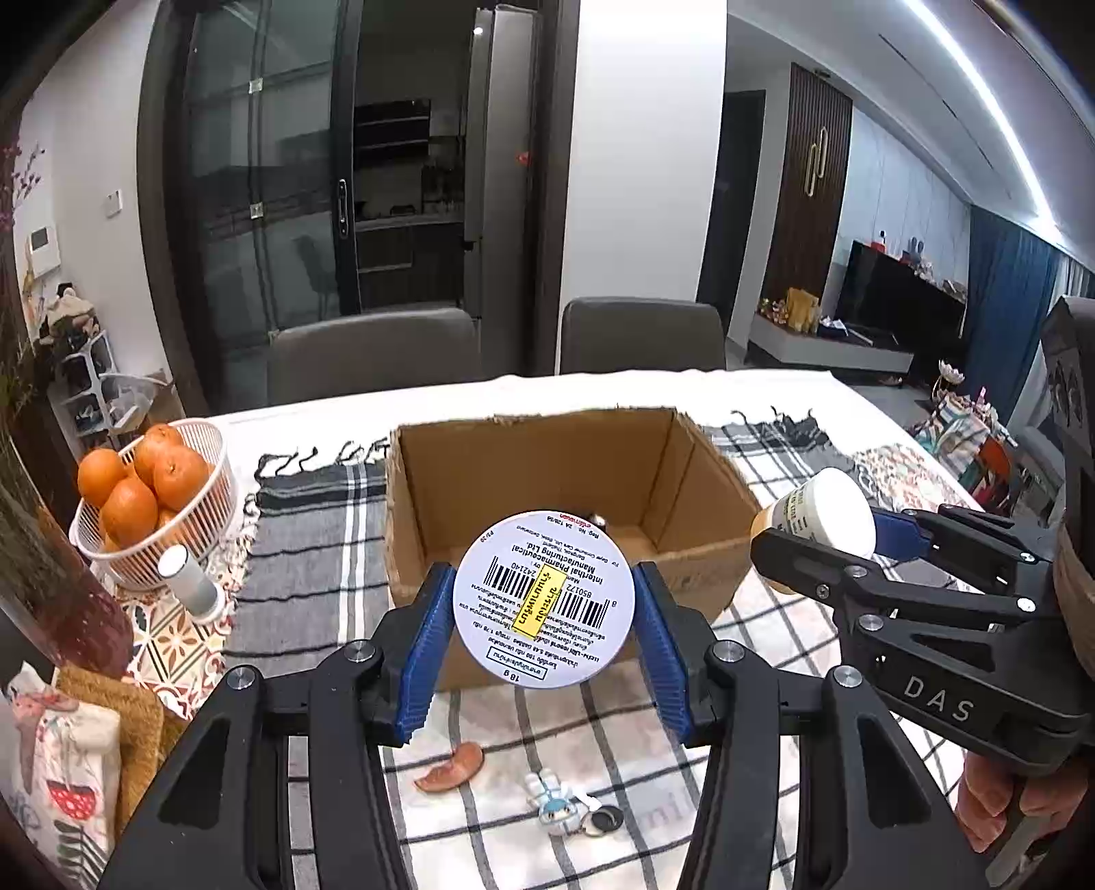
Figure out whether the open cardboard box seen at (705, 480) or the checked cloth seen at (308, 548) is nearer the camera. The open cardboard box.
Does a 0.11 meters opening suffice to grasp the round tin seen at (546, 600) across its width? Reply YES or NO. YES.
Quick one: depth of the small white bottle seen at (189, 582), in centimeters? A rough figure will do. 27 centimeters.
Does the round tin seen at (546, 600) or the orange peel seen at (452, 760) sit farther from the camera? The orange peel.
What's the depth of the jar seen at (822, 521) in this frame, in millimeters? 123 millimeters.
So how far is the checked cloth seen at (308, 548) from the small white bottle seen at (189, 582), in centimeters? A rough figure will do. 14 centimeters.
